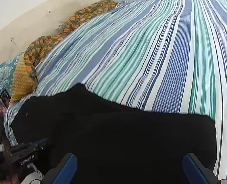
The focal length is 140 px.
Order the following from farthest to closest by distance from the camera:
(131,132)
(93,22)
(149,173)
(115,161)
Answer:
(93,22) → (131,132) → (115,161) → (149,173)

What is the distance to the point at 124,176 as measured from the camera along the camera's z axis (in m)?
0.16

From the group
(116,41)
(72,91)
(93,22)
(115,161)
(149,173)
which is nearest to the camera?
(149,173)

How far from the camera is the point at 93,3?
56.55 inches

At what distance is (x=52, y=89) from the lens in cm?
54.0

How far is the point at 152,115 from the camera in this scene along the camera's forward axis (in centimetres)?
21.0

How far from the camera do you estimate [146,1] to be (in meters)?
1.23

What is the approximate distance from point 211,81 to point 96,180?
28.0cm

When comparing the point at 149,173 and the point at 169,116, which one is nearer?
the point at 149,173

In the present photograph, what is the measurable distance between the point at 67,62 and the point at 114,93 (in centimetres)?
45.5

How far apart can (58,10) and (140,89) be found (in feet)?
4.33

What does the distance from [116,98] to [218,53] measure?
29.4cm

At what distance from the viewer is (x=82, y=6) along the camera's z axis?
131.6cm

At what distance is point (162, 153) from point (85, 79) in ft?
1.16

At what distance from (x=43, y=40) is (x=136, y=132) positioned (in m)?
1.01

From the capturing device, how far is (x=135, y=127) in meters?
0.21

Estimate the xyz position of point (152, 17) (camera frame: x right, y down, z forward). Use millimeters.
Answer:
(205, -434, 674)

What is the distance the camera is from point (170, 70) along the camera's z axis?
30.6 centimetres

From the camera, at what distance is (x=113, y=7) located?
1.35 meters

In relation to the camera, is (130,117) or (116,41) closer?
(130,117)

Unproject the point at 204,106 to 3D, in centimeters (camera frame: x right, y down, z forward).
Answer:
(15.6, 1.9, 19.6)

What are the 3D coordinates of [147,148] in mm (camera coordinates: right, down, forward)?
(47, 78, 173)

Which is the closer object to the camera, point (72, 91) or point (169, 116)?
point (169, 116)
